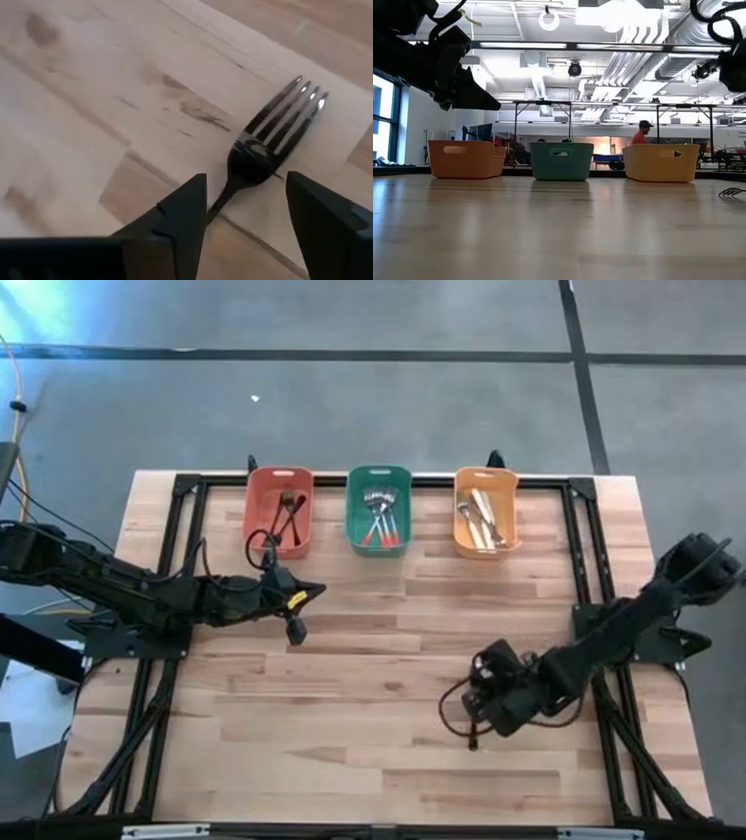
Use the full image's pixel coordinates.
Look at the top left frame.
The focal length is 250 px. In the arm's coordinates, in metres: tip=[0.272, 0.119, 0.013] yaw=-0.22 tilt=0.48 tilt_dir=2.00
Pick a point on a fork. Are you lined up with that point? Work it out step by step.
Fork: pixel (275, 132)
Going straight down, the gripper lands at: (256, 177)
Offset right in the picture ≈ 0.009 m
Offset up in the picture ≈ 0.023 m
Picture right, in the arm's axes = (cos(yaw), sin(yaw)) = (cos(-0.22), sin(-0.22)) = (0.976, -0.218)
Picture up, in the arm's axes = (-sin(yaw), cos(yaw)) = (0.218, 0.976)
Move = offset right × picture right + offset up × picture up = 0.009 × (0.976, -0.218) + 0.023 × (0.218, 0.976) = (0.014, 0.020) m
Goal = tip + move = (0.272, 0.119) + (0.014, 0.020) = (0.286, 0.139) m
Length of the move = √(0.014² + 0.020²) = 0.024 m
Lined up (within 0.02 m)? 0.024 ≥ 0.02, so no
